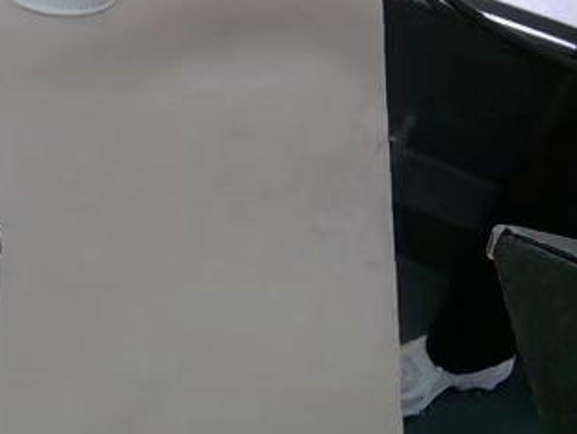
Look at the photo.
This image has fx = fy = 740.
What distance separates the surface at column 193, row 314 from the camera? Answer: 27 centimetres.
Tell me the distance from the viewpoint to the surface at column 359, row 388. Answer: 26 centimetres.
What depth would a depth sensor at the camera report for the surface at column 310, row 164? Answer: 36 centimetres.
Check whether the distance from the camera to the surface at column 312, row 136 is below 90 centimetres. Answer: Yes.
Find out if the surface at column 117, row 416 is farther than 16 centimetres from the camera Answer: Yes.
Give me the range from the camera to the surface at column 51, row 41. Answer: 39 centimetres.
